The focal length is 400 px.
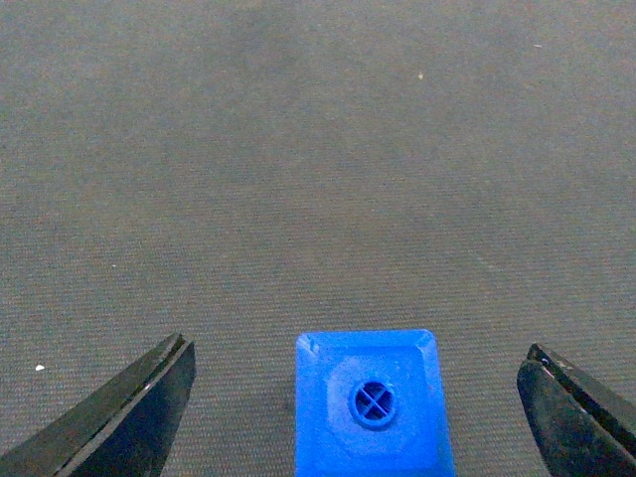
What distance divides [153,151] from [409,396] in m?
0.217

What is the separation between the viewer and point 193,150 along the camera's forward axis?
0.250 m

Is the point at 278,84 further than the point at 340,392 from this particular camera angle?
Yes

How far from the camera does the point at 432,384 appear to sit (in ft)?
0.385

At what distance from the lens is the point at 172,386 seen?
88 mm

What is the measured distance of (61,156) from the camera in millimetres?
247

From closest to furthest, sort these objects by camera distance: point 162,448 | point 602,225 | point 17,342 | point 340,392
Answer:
1. point 162,448
2. point 340,392
3. point 17,342
4. point 602,225

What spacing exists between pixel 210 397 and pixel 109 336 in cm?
5.9

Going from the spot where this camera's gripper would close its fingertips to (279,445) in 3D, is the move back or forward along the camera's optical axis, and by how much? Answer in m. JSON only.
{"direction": "forward", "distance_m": 0.066}

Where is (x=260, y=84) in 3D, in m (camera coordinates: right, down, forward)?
(-0.047, -0.118, 0.286)

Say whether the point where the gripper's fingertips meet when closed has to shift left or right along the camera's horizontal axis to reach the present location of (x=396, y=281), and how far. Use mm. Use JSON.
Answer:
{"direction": "right", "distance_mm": 27}

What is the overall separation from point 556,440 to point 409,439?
0.114 ft

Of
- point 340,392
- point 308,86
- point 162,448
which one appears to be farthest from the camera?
point 308,86

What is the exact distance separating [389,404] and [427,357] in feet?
0.066

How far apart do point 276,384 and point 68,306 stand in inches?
4.38

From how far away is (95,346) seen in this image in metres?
0.188

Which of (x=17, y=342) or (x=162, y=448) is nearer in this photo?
(x=162, y=448)

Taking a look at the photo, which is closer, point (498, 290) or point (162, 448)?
point (162, 448)

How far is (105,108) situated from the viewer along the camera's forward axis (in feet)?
0.884

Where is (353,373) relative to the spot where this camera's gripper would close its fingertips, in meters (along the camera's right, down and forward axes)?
(-0.001, 0.012, 0.012)

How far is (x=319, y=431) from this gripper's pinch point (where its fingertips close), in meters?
0.028

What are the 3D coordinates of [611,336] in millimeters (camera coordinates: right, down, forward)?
(138, 42, 193)

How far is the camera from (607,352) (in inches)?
7.44

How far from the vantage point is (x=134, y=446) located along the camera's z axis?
0.074 meters

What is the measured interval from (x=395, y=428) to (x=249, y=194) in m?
0.163

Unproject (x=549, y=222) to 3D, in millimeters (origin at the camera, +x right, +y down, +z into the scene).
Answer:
(126, -15, 225)

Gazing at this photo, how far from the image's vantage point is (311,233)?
22.0cm
